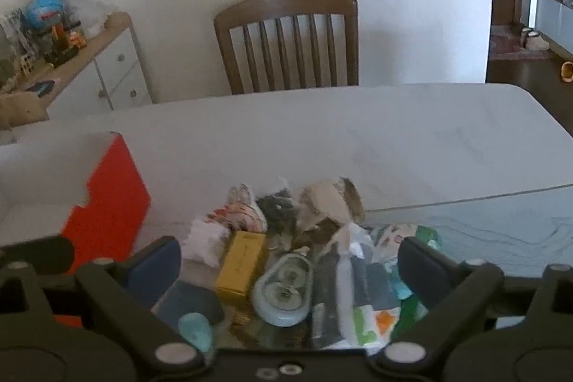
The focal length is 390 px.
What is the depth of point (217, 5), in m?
1.218
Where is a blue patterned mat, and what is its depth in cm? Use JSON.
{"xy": [561, 239], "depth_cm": 34.1}
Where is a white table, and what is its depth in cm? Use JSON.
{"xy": [405, 140], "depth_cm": 51.9}
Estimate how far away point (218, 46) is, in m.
1.302
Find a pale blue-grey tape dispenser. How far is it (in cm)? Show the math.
Pixel: (283, 288)
Opposite edges: (252, 288), (312, 291)
Size in pixels = sqrt((312 - 252)^2 + (291 - 288)^2) = 60 px
Real size ≈ 5.3 cm
Depth = focal length * real size / size in pixels = 390 * 5.3 / 60 = 34.5 cm
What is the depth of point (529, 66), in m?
2.287
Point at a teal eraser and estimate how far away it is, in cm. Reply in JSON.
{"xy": [196, 331], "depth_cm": 30.3}
